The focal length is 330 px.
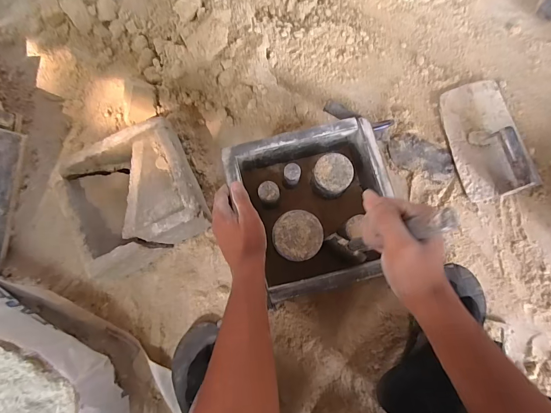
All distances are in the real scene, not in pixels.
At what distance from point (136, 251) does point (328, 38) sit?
0.536 metres

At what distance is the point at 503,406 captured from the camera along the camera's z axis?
0.271 metres

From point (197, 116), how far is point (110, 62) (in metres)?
0.226

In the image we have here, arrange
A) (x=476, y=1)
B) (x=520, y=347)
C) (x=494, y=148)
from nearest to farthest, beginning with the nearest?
(x=520, y=347), (x=494, y=148), (x=476, y=1)

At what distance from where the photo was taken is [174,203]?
550 millimetres

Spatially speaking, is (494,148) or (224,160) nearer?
(224,160)

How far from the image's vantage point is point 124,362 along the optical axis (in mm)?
566

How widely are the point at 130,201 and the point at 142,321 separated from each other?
21.7 centimetres

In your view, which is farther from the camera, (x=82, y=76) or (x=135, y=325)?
(x=82, y=76)

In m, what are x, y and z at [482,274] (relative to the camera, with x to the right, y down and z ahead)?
(0.370, 0.123, 0.588)

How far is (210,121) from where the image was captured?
0.649 metres

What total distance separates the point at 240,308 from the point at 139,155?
34.0 cm

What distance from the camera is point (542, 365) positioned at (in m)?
0.556

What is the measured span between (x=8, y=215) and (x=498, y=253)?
877 millimetres

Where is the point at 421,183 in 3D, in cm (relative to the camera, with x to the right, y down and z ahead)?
(27.2, -4.4, 61.1)

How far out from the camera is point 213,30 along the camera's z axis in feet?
1.861

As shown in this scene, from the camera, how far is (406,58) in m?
0.664

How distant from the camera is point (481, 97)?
636 mm

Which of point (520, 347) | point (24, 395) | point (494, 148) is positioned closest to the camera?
point (24, 395)

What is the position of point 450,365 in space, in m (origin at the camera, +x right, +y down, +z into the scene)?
(0.161, 0.147, 0.303)

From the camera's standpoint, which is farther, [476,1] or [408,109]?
[476,1]

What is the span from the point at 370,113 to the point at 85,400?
0.670 meters

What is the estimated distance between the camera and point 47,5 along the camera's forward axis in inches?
26.36
